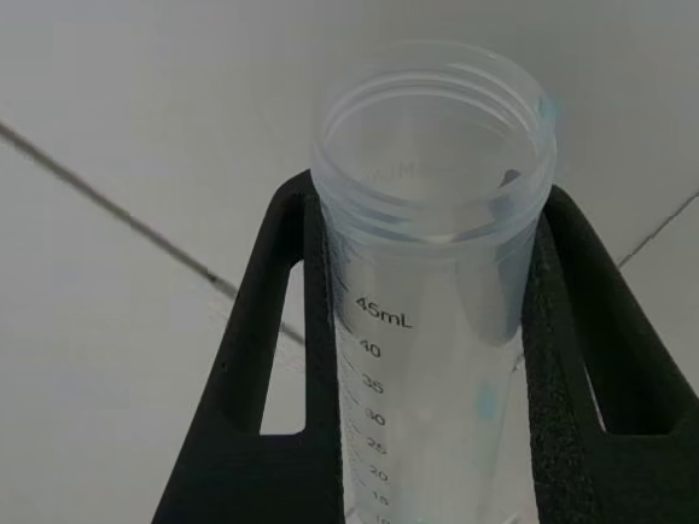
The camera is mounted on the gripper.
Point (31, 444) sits 0.332 meters from the camera.
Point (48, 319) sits 0.304 meters from the camera.
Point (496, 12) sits 0.309 meters from the camera.
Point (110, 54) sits 0.260 meters from the camera.
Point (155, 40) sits 0.263 meters from the camera.
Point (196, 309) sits 0.327 meters from the camera.
